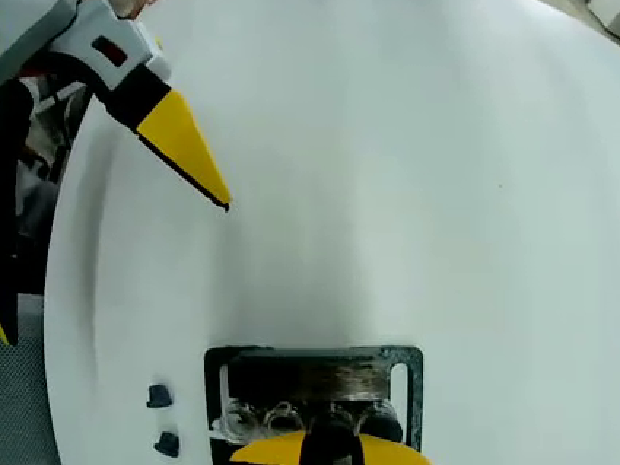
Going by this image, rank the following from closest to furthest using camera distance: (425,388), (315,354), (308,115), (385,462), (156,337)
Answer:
(385,462)
(315,354)
(425,388)
(156,337)
(308,115)

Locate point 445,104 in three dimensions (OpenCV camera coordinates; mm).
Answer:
(109, -111, 225)

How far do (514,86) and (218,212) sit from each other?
293 millimetres

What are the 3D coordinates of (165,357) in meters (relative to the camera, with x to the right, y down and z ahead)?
(-0.101, 0.082, 0.183)

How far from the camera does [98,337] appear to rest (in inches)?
7.50

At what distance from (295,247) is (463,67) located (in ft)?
0.76

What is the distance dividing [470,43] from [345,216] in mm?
248

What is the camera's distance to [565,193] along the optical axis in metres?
0.20

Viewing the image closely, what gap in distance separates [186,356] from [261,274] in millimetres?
76

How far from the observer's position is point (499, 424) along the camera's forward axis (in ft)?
0.50

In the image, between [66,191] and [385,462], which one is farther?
[66,191]

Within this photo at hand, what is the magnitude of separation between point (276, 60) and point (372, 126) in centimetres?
11.2

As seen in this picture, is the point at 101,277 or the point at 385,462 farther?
the point at 101,277

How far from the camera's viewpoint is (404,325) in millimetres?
179

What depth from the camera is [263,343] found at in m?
0.18

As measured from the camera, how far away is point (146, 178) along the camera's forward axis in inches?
8.82

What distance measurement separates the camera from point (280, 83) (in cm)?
24.0

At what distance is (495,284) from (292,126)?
0.605 ft

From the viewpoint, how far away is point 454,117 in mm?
221

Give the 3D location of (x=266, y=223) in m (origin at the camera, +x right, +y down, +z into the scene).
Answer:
(-0.029, -0.006, 0.204)

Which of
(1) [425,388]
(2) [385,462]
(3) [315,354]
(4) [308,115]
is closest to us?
(2) [385,462]

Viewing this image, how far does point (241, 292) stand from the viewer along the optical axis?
7.56 inches

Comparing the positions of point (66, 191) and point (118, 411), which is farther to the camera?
point (66, 191)
